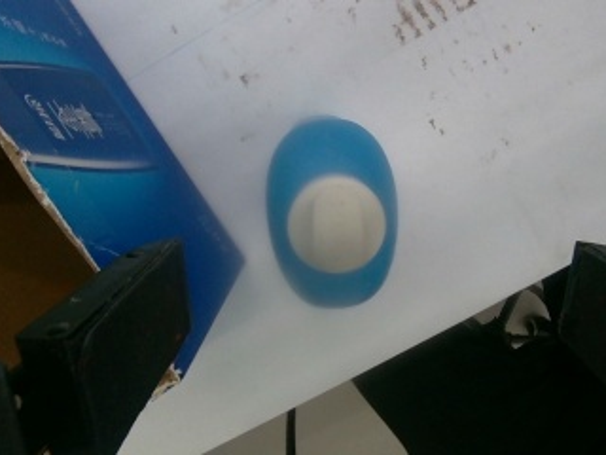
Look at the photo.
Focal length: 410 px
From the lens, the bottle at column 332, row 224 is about 12.5cm away.
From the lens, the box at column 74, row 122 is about 20.4cm away.
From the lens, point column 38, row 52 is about 20.8cm away.
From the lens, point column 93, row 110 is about 22.8cm away.
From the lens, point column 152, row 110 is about 30.2cm away.
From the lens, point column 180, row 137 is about 30.6cm away.
